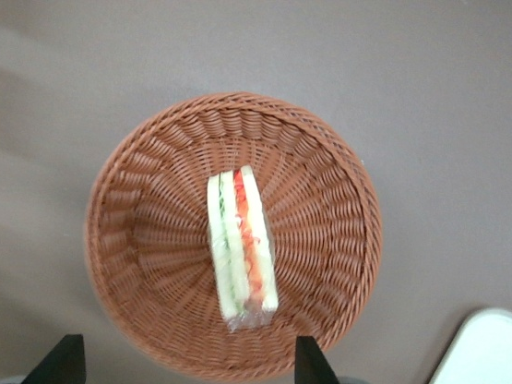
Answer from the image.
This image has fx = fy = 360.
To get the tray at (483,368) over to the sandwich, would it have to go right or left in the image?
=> left
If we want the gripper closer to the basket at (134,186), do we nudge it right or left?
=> left
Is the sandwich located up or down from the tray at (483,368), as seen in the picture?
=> up
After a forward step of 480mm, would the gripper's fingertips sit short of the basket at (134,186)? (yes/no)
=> no
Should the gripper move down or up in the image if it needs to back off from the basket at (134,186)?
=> down
